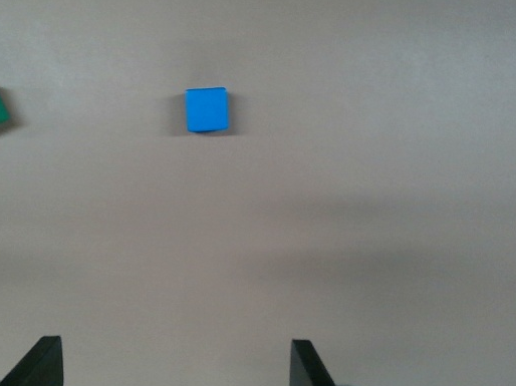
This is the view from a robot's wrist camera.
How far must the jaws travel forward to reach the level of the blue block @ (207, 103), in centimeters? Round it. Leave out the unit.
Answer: 32
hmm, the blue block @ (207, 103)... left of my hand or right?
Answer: right
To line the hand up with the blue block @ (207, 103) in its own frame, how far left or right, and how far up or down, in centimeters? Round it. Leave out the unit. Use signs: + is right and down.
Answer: (1, -15)
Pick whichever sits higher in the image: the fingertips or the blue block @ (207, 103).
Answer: the blue block @ (207, 103)
